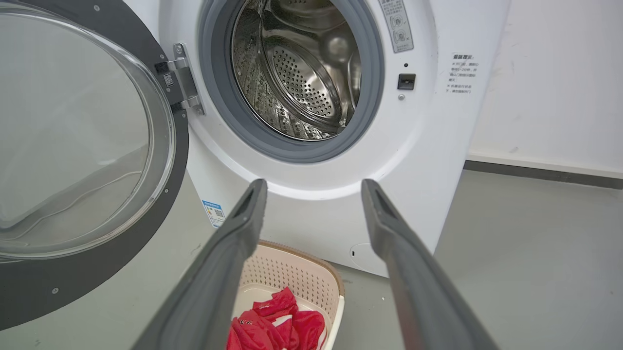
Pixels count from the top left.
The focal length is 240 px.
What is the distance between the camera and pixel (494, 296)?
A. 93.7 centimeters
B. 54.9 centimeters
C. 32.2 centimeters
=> B
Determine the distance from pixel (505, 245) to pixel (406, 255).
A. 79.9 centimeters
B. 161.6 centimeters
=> A
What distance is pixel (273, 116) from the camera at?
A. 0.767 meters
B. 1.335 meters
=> A
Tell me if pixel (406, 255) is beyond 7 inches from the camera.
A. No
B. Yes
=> A
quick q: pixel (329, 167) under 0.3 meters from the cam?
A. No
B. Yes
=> A
